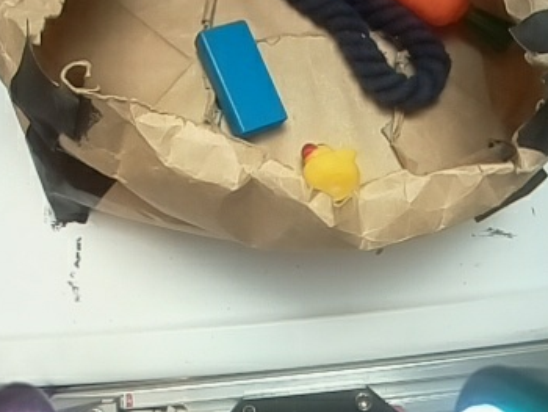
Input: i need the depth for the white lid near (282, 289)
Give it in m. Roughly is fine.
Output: Roughly 0.30 m.
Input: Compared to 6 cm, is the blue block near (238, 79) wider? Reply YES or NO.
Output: NO.
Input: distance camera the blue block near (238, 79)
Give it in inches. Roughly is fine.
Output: Maybe 11 in.
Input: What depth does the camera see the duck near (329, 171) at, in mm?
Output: 276 mm, roughly.
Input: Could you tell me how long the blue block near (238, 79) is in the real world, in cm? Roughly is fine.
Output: About 7 cm.
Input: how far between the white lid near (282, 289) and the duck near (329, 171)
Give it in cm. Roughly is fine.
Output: Looks like 7 cm.
